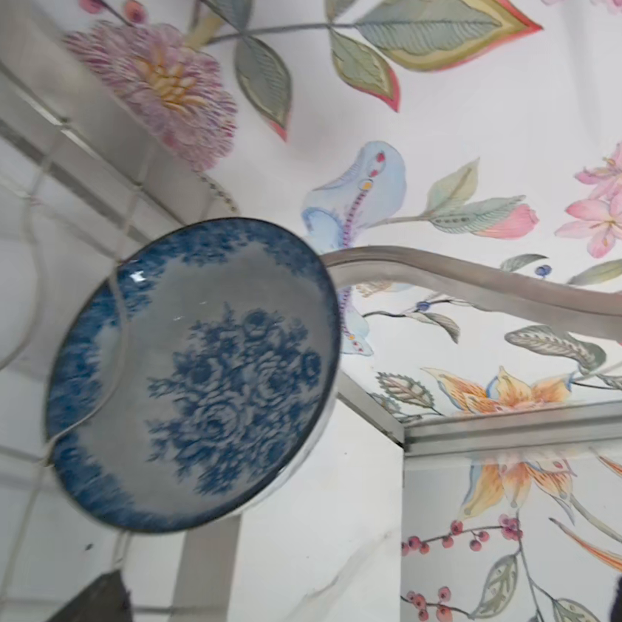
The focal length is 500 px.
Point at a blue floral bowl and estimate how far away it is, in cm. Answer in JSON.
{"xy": [205, 427], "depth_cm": 21.3}
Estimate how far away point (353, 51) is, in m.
0.249
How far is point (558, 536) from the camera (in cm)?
52.3
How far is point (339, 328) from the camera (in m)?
0.176
